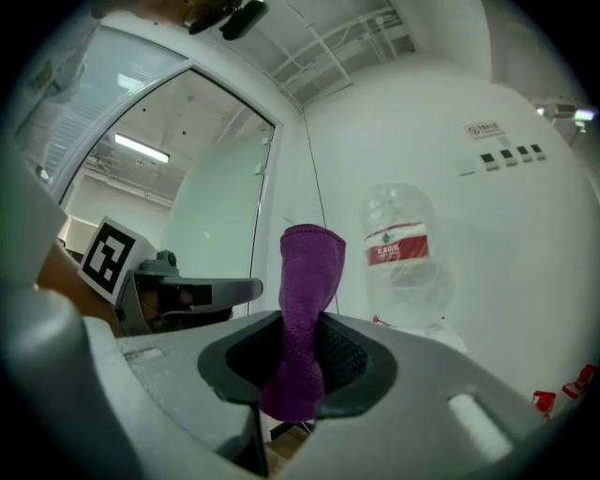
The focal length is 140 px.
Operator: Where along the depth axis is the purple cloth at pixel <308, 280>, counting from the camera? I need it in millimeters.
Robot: The depth is 97 mm.
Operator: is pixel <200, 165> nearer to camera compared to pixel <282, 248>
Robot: no
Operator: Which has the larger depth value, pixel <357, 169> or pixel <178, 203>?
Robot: Pixel <178, 203> is farther.
